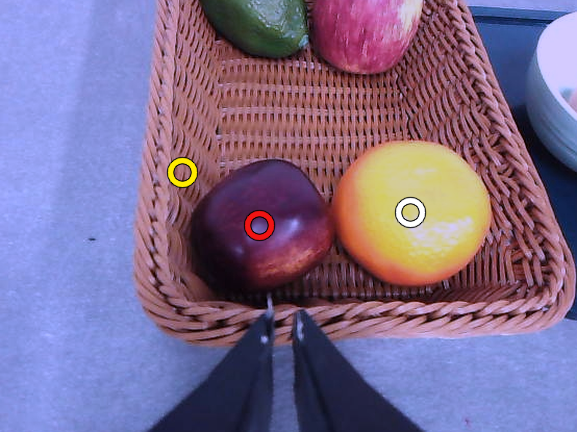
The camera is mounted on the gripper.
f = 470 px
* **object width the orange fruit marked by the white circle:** 7.3 cm
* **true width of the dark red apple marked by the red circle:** 7.0 cm
